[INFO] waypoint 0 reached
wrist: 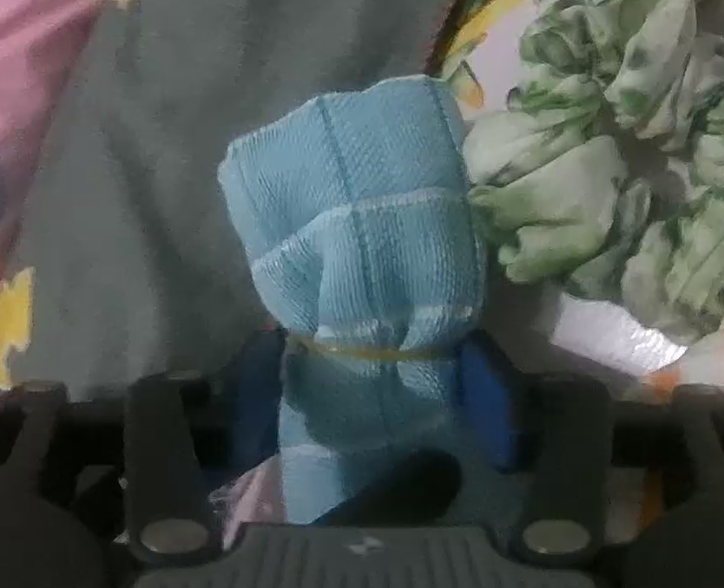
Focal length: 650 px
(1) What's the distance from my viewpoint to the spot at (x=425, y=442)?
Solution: approximately 13.0 centimeters
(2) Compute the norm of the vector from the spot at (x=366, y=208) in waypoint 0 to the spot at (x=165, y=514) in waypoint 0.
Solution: approximately 7.5 centimeters
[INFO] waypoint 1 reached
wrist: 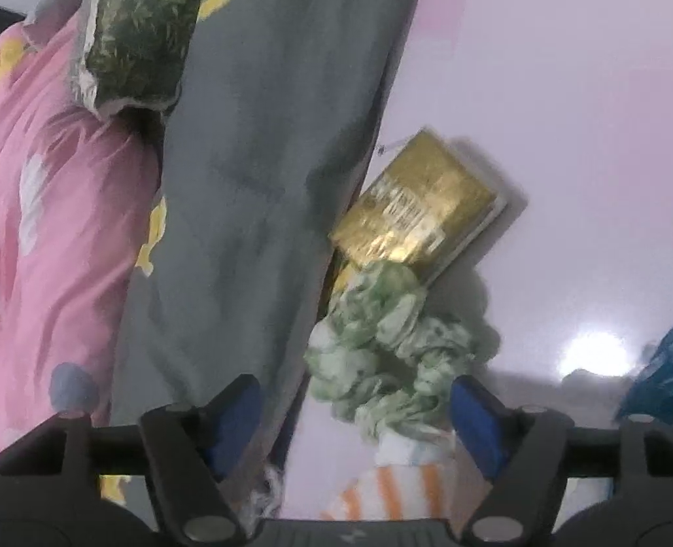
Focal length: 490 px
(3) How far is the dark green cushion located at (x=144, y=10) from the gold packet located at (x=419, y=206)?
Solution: approximately 38.9 centimeters
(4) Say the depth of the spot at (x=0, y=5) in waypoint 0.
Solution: approximately 30.6 centimeters
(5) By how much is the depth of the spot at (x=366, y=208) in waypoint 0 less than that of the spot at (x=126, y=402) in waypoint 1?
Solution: 23.5 centimeters
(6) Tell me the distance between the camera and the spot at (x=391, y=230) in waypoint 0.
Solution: approximately 12.5 centimeters
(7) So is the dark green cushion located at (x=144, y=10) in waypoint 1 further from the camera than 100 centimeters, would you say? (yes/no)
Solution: no
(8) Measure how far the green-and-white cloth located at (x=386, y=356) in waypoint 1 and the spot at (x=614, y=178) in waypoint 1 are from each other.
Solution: approximately 13.7 centimeters
